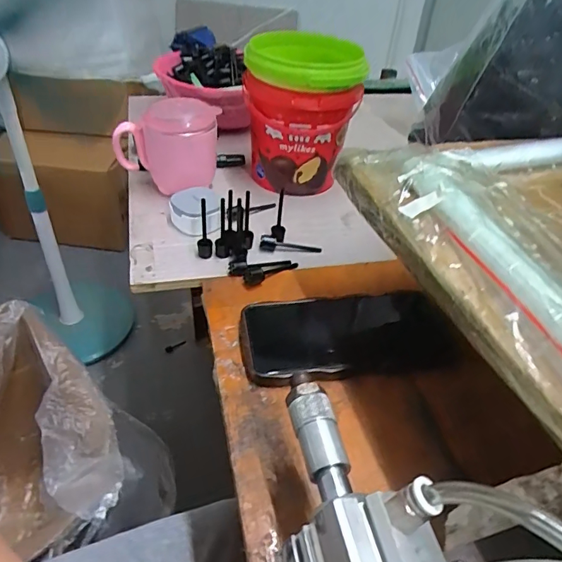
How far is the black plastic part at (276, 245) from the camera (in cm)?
48.2
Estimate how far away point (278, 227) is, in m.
0.47
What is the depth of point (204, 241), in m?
0.44
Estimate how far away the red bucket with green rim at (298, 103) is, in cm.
55.6
